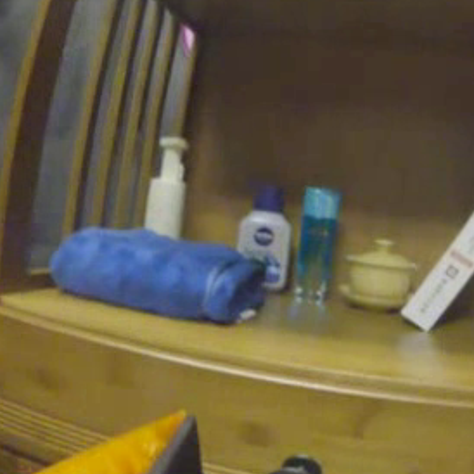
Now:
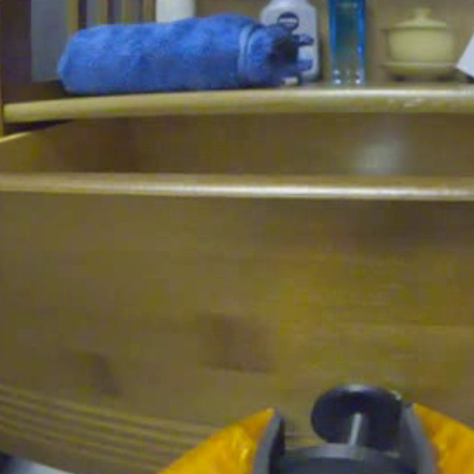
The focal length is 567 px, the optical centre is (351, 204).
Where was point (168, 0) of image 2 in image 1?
[159, 197]
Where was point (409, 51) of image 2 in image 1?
[366, 285]
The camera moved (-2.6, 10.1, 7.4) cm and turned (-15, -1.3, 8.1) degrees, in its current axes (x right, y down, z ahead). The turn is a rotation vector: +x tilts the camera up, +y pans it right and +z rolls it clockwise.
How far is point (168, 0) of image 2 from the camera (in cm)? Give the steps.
Same point in image 1: (159, 197)
Lens distortion: too large to triangulate
Estimated depth: about 54.7 cm
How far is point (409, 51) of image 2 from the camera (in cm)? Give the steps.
Same point in image 1: (366, 285)
Lens distortion: too large to triangulate
Estimated depth: about 53.3 cm
